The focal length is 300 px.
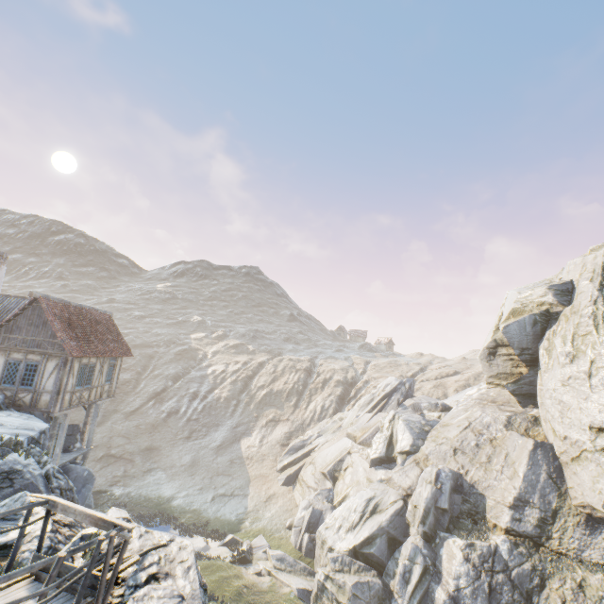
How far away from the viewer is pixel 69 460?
692 inches

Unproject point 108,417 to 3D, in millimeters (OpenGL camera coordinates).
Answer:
(-23861, -14224, -37156)

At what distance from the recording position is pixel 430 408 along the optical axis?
91.9 ft

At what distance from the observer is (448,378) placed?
150 ft

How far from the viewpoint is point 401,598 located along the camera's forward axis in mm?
15102

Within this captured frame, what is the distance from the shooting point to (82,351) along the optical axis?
16906mm

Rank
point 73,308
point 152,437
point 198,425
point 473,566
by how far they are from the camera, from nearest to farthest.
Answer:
point 473,566 < point 73,308 < point 152,437 < point 198,425

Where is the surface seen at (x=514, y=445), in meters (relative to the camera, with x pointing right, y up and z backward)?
(12.77, -8.64, -18.12)

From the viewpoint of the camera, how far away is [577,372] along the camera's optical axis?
1563cm

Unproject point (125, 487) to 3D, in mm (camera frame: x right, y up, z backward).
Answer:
(-15991, -16848, -27438)

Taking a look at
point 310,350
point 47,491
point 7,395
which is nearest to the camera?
point 47,491

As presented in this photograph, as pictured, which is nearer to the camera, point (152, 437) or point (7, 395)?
point (7, 395)

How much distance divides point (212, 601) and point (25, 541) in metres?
13.5

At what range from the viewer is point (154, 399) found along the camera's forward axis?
136 ft

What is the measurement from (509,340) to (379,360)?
44292 millimetres

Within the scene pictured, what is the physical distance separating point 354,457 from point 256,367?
3091 cm

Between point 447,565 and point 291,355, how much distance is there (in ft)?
166

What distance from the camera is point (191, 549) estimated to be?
19.2 feet

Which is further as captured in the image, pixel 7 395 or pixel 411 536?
pixel 411 536

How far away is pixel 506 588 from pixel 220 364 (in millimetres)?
47987

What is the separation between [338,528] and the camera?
1966 centimetres

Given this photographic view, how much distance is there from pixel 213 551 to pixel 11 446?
54.7 ft
